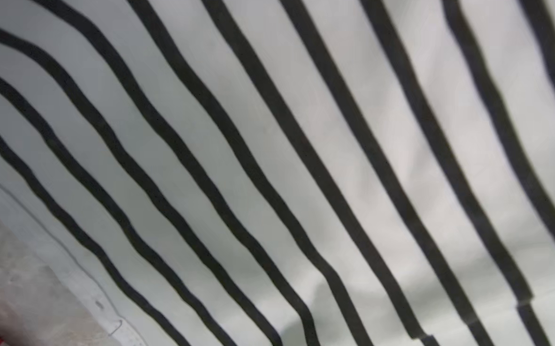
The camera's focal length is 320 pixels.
Distance from camera to point (173,251): does it exceed 20 cm? Answer yes or no.
Answer:
No.
Straight-line distance, point (119,162) to point (531,65) (cm)?
Answer:
~13.4 cm.
What's the as-the-crow-flies distance from point (467,341) to point (288,154) (cm)?
Answer:
~10.0 cm.
